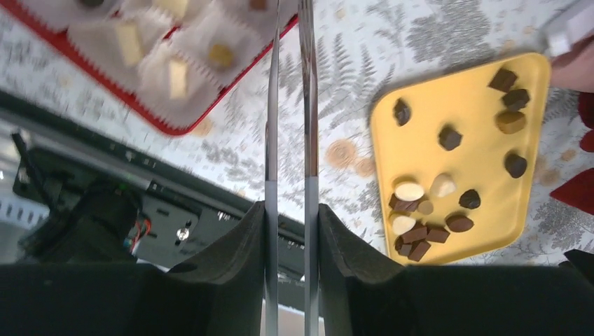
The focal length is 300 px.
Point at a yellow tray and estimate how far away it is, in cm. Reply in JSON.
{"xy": [454, 101], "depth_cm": 36.5}
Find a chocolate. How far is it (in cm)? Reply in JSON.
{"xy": [516, 98], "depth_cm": 35.6}
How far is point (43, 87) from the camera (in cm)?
30.1
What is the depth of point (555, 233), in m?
0.507
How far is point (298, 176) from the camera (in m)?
0.388
